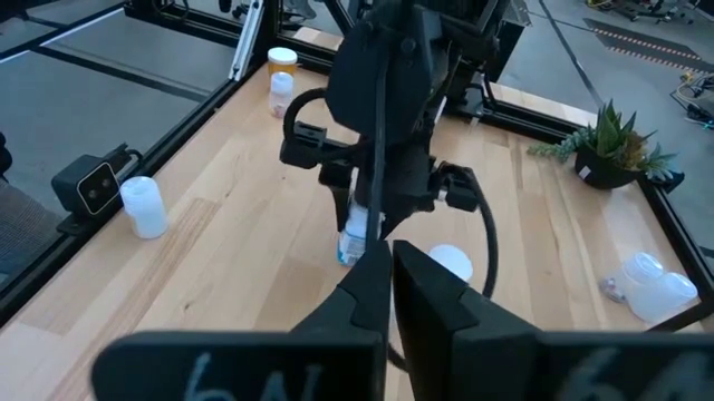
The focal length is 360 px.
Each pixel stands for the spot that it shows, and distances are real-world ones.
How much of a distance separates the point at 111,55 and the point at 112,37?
0.865 ft

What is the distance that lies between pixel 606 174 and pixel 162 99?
85.28 inches

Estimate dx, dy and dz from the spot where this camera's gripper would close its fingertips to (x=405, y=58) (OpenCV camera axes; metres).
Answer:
(0.017, -0.096, 0.090)

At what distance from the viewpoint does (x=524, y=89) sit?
3.00m

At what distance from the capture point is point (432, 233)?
1.513 feet

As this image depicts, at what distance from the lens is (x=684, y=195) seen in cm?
230.9

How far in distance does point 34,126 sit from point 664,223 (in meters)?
2.37

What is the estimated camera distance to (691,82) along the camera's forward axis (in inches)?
147.14

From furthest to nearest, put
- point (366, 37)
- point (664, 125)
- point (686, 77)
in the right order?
point (686, 77), point (664, 125), point (366, 37)

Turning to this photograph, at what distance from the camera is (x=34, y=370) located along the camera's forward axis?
0.28 m

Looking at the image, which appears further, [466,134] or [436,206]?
[466,134]

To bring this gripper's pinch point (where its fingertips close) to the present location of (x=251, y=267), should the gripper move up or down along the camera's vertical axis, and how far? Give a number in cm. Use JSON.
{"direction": "down", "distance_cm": 5.5}

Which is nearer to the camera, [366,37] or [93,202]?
[366,37]

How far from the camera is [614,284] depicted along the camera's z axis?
0.45 m

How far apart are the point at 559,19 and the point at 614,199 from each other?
516.7 centimetres

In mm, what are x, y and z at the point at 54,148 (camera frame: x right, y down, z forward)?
(-1385, -225, 1634)

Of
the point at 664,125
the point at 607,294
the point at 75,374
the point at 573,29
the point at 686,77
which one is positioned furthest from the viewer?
the point at 573,29

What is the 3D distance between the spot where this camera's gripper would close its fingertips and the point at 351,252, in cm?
27.6

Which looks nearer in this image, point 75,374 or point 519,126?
point 75,374

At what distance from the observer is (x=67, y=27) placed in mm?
2447

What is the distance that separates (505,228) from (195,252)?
0.39 meters

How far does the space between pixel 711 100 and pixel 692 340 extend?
16.289 ft

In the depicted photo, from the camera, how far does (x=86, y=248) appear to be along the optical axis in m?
0.35

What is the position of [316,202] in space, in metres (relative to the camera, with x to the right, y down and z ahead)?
(-0.050, 0.006, 0.458)

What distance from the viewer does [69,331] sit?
30.1 centimetres

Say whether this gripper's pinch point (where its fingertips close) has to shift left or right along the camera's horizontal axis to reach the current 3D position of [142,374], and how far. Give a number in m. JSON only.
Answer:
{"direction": "left", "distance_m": 0.031}

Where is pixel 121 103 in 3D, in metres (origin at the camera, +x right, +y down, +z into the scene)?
(-1.283, -0.519, 1.949)
